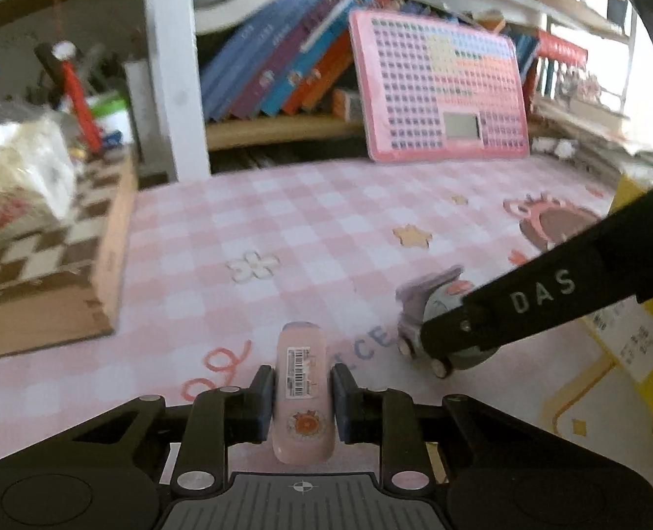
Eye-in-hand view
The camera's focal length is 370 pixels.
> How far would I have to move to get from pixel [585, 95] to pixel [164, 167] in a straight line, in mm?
around 855 mm
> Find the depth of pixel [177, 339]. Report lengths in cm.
around 22 cm
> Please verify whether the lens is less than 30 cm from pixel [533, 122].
no
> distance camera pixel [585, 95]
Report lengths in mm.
around 611 mm
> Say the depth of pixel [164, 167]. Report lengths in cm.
around 43 cm
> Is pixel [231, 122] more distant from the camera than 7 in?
yes
